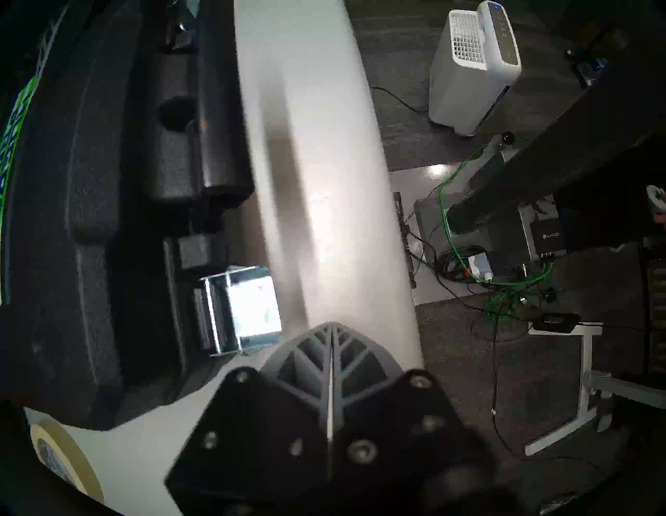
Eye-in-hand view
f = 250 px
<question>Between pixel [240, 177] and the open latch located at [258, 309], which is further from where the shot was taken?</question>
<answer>The open latch located at [258, 309]</answer>
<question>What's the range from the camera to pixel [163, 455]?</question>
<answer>0.166 m</answer>
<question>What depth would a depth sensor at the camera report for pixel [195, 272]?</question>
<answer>0.105 m</answer>
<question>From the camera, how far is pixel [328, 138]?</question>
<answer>0.185 m</answer>
